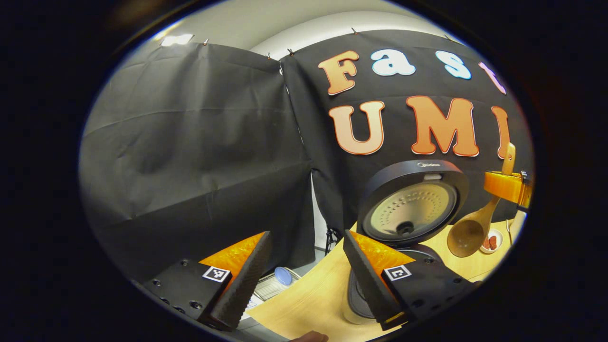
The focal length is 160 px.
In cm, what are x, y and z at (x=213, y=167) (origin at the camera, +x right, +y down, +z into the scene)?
(-37.2, -2.0, 53.8)

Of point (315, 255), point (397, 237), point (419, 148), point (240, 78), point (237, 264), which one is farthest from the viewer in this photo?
point (315, 255)

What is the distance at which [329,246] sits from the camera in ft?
4.351

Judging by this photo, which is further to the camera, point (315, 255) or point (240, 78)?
point (315, 255)

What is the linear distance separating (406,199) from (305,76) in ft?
3.602

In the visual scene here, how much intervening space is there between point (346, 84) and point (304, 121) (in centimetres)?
41.2

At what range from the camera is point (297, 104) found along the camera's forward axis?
3.240 feet

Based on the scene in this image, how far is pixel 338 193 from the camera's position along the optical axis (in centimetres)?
112.5

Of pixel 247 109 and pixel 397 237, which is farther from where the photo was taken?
pixel 247 109

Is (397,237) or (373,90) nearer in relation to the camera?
(397,237)

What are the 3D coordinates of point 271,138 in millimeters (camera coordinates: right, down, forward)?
(-189, -219, 834)

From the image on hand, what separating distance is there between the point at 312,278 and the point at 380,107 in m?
0.902

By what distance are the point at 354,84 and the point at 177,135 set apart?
905 millimetres

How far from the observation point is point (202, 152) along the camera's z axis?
500mm

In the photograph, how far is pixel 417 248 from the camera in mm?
258

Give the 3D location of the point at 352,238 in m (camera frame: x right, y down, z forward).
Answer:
(0.045, 0.071, 0.125)

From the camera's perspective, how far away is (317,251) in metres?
1.476

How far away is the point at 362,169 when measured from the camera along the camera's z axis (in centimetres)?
85.6

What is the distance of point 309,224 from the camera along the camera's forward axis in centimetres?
124.4

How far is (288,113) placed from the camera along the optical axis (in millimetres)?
969

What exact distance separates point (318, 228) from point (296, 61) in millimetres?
1668

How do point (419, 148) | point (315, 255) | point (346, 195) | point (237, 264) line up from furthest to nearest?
point (315, 255) > point (346, 195) > point (419, 148) > point (237, 264)

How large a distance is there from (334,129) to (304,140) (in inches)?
9.50
